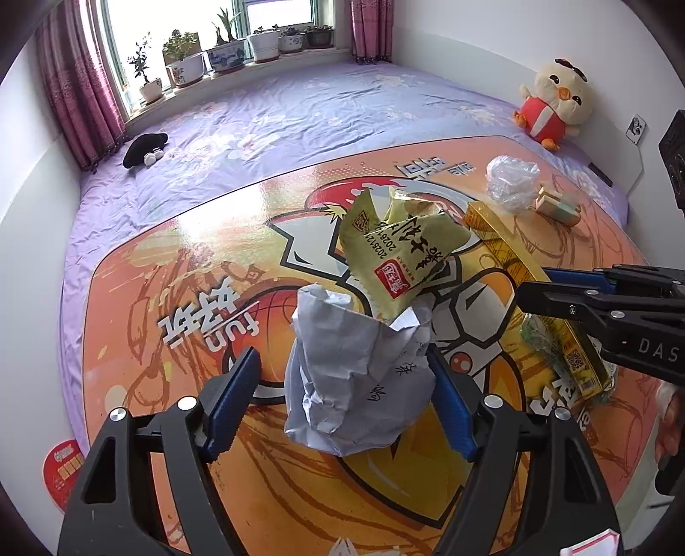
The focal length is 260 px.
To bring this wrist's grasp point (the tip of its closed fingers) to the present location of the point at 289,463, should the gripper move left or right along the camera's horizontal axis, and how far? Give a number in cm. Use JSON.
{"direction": "left", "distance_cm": 2.2}

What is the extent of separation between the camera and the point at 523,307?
0.12 metres

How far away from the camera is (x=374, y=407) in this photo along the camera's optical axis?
0.08m

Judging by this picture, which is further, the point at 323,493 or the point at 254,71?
the point at 254,71

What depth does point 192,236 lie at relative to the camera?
17.8 centimetres

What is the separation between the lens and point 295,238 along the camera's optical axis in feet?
0.56

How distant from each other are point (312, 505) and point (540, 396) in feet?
0.42

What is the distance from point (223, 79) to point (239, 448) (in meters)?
1.67

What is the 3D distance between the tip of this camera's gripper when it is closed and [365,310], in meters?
0.03

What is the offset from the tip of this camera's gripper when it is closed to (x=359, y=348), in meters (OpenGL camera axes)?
(0.006, 0.015, 0.054)

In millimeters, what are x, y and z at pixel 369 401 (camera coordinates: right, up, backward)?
(10, -40, -82)

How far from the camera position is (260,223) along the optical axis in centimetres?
18.2

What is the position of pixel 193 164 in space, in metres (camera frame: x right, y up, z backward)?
(-0.510, 0.403, -0.739)

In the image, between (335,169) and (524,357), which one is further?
(335,169)

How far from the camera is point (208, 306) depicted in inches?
5.57

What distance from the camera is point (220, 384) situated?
0.273 ft

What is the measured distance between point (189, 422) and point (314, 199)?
0.574ft

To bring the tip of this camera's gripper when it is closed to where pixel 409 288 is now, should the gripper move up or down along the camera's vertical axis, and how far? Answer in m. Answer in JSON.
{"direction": "up", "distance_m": 0.032}

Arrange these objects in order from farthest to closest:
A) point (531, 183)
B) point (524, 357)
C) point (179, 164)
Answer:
point (179, 164) > point (531, 183) > point (524, 357)

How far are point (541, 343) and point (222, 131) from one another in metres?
1.15

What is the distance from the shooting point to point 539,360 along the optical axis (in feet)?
0.38

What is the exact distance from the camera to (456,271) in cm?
15.4

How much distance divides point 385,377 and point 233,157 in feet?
2.85

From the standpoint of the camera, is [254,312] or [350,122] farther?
[350,122]

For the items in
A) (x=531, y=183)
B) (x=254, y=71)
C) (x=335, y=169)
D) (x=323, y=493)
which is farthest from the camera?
(x=254, y=71)

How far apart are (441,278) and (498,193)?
89 millimetres

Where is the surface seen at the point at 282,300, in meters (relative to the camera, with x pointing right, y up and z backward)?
(-0.033, -0.011, -0.144)
